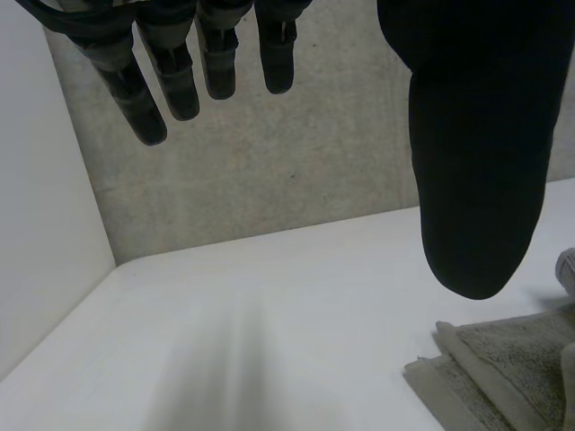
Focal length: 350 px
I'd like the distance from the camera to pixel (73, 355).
372 millimetres

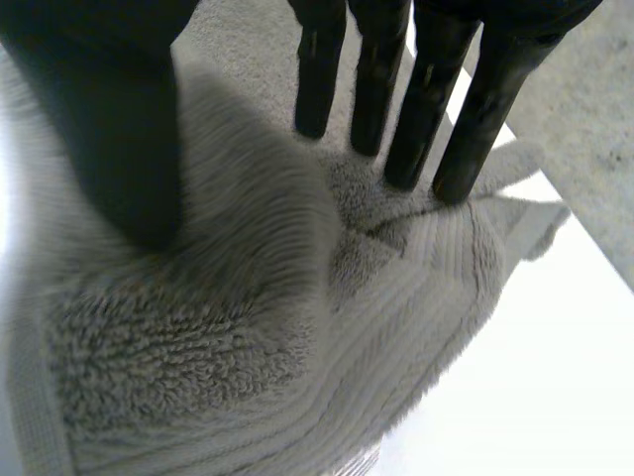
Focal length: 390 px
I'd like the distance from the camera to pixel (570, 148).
524 millimetres

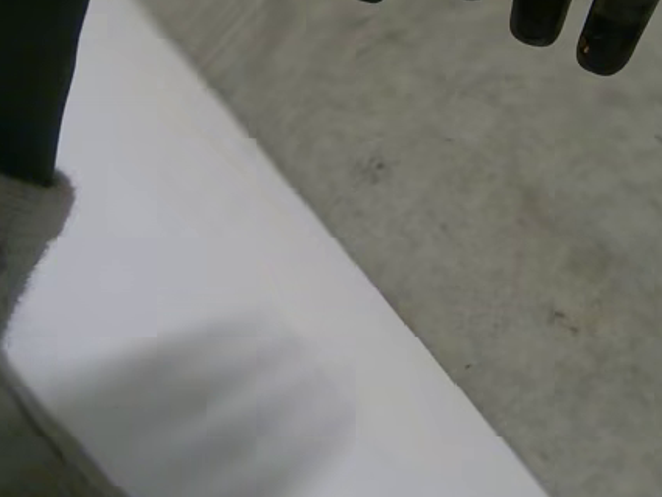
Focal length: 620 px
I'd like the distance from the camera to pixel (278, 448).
311 millimetres

